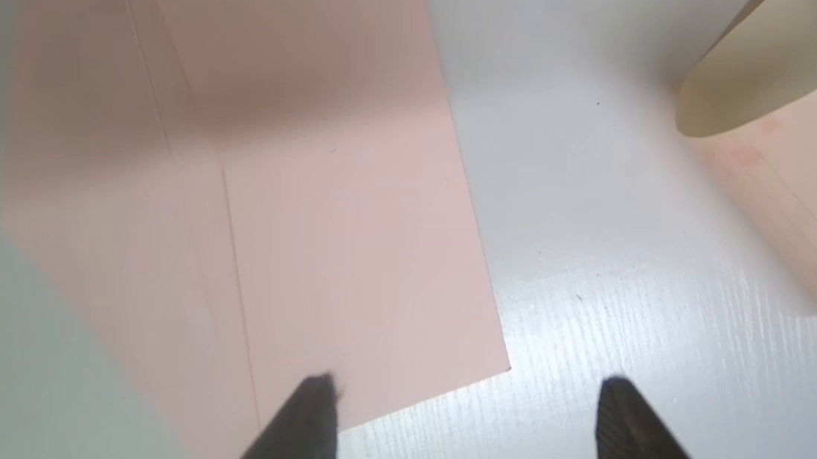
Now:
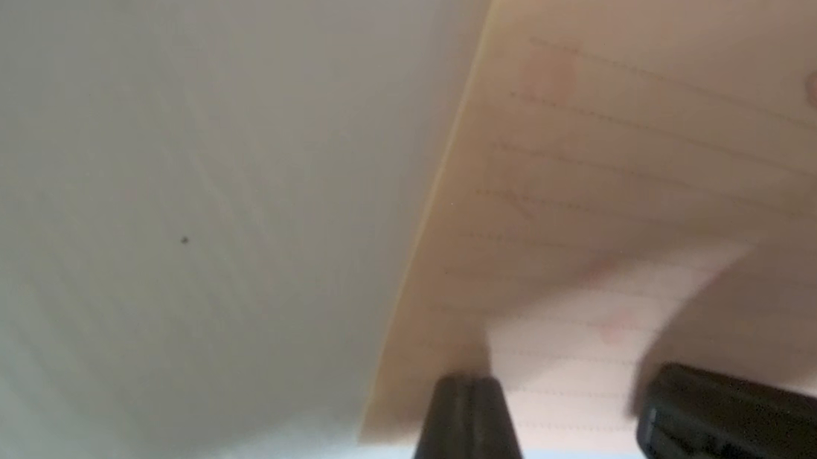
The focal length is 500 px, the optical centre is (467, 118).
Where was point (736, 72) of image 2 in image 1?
[786, 76]
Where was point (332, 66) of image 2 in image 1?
[654, 50]
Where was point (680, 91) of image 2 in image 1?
[765, 80]
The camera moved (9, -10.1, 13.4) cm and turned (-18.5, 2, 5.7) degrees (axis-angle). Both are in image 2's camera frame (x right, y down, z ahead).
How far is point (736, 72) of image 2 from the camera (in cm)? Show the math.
Same point in image 1: (786, 76)
Lens distortion: small
Without the rotation = (786, 76) rotated by (18.5, -2, -5.7) degrees = (776, -129)
Parallax in y = -129 - 72 = -201 px
Pixels from centre = -129 - 118 = -247 px
Depth = (focal length × move down - pixels from centre × move ahead) / parallax = (500 × (-10.1) - (-247) × 13.4) / (-201) = (-5050 - (-3309.8)) / (-201) = -1740.2 / (-201) = 8.7 cm
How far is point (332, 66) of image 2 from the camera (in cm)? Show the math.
Same point in image 1: (654, 50)
Lens distortion: small
Without the rotation = (654, 50) rotated by (18.5, -2, -5.7) degrees = (637, -146)
Parallax in x = 637 - 332 = 305 px
Pixels from centre = 637 - 467 = 170 px
Depth = (focal length × move right - pixels from centre × move ahead) / parallax = (500 × 9 - 170 × 13.4) / 305 = (4500 - 2278) / 305 = 2222 / 305 = 7.3 cm
